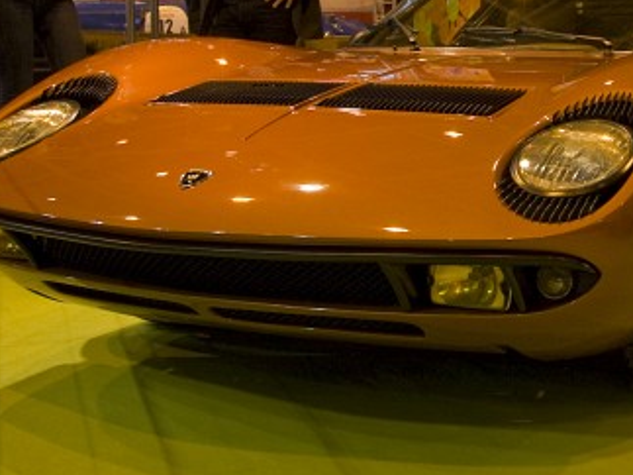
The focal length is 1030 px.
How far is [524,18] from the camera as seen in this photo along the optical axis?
297 centimetres

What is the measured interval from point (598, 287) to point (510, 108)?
0.44 metres

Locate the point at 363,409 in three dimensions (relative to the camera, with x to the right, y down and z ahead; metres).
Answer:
(0.10, 0.36, 2.18)

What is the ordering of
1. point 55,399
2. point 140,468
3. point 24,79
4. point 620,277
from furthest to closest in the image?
point 24,79
point 55,399
point 140,468
point 620,277

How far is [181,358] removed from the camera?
2.55 metres

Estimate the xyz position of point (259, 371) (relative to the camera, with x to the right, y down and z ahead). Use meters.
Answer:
(-0.13, 0.31, 2.41)

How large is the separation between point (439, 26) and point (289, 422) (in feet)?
4.68

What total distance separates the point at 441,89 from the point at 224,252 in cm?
65

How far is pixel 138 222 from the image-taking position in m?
1.82

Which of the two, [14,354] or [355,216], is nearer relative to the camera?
[355,216]

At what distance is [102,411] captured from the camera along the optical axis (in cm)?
225

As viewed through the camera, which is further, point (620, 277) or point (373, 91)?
point (373, 91)

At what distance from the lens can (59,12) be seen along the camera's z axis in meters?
3.90

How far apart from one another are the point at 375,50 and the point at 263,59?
1.39 feet

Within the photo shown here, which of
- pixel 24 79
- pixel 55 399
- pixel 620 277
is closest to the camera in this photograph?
pixel 620 277

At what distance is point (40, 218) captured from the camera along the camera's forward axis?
195cm

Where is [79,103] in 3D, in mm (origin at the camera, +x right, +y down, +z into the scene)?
(-523, -300, 2346)

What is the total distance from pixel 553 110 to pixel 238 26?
7.48 feet

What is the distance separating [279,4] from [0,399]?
76.0 inches

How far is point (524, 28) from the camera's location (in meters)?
2.81

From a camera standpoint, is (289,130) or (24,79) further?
(24,79)

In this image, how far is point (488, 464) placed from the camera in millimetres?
1912

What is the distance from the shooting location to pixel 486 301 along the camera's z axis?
1726 millimetres
